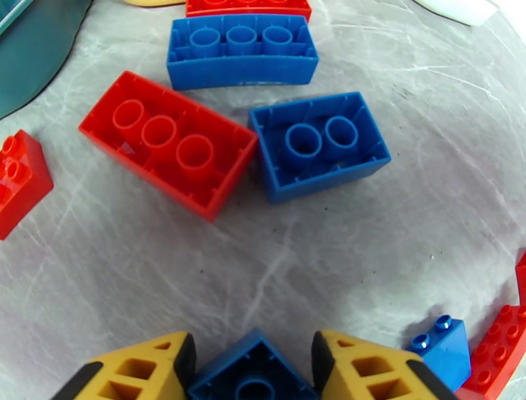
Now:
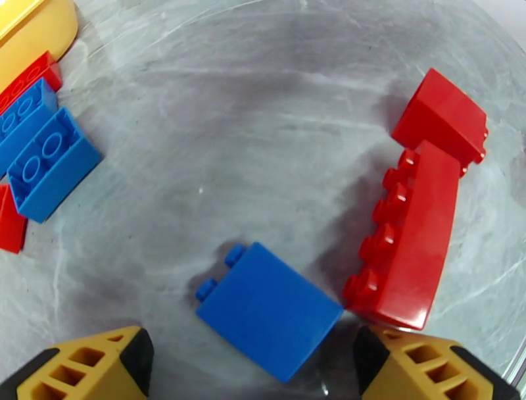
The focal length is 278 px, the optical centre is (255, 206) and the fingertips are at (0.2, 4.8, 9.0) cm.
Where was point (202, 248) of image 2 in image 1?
[420, 304]
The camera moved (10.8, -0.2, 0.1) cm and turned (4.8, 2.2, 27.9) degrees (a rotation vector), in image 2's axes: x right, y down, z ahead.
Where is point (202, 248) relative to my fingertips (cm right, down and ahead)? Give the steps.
Same point in image 1: (420, 304)
Lens distortion: too large to triangulate
Depth by eye ≈ 10.5 cm
Right of the camera = (x - centre x) * depth / focal length = (202 - 255) * 10.5 / 278 = -2.0 cm
Down from the camera = (y - centre y) * depth / focal length = (248 - 206) * 10.5 / 278 = 1.6 cm
Offset = (right, down, depth) - fingertips = (-2.0, 1.6, 10.5) - (0.2, 4.8, 9.0) = (-2.2, -3.2, 1.5) cm
Between the fingers? no
